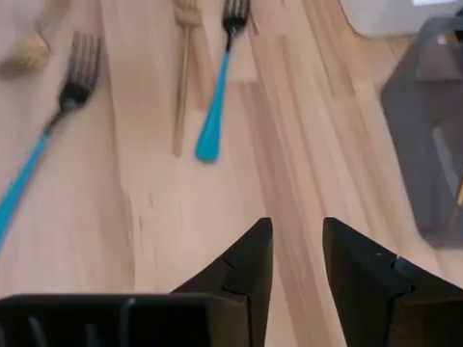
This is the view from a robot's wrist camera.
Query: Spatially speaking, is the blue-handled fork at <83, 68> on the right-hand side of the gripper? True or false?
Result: false
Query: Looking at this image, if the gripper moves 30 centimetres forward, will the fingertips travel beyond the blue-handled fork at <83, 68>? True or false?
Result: true
